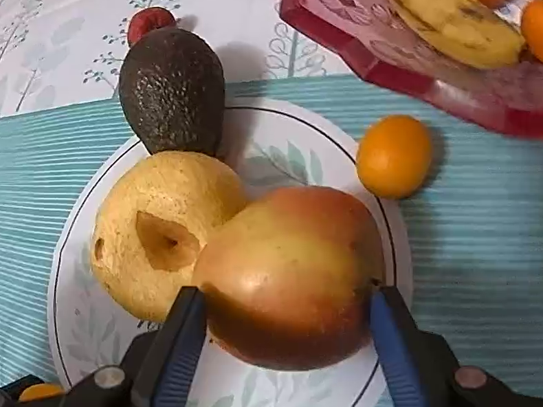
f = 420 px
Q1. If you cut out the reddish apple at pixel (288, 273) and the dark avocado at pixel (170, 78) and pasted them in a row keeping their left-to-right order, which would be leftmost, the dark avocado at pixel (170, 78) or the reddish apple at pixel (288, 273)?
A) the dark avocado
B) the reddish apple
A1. A)

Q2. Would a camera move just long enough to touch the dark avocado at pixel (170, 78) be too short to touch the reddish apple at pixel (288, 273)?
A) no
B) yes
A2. A)

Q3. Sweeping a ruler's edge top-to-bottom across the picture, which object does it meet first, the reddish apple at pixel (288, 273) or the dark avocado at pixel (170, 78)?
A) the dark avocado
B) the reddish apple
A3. A)

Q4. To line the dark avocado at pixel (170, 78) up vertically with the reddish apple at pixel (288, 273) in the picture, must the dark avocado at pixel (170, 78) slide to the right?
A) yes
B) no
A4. A)

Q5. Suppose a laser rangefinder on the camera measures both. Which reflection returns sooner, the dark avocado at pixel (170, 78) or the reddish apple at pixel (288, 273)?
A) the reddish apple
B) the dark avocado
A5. A)

